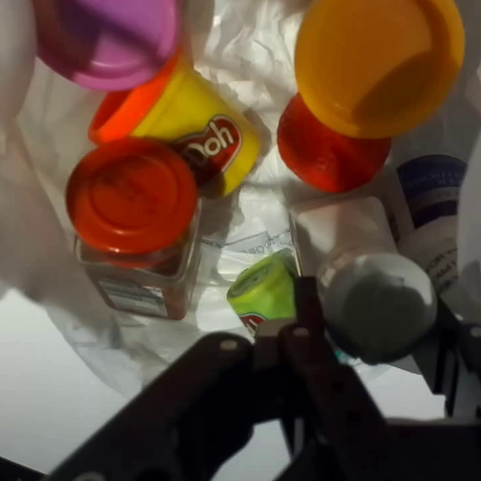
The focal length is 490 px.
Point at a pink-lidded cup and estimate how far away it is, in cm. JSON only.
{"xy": [110, 46], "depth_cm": 15.0}
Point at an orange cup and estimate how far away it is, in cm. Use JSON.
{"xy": [378, 63], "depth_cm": 14.9}
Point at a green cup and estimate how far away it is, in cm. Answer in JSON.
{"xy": [264, 290], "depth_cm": 22.9}
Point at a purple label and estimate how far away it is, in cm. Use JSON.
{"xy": [435, 184], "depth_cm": 19.2}
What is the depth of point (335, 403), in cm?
9.2
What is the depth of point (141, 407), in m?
0.097
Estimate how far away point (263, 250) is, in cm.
24.8
